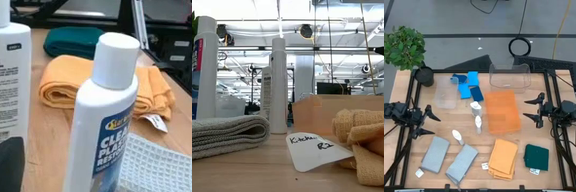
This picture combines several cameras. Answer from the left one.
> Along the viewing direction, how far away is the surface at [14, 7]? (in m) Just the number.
0.763
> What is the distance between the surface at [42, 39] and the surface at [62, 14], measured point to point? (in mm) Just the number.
142
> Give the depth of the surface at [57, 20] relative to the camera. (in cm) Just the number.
75.1
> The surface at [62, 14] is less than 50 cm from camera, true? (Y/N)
N
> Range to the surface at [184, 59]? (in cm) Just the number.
90.1
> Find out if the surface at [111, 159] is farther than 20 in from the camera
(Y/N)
N
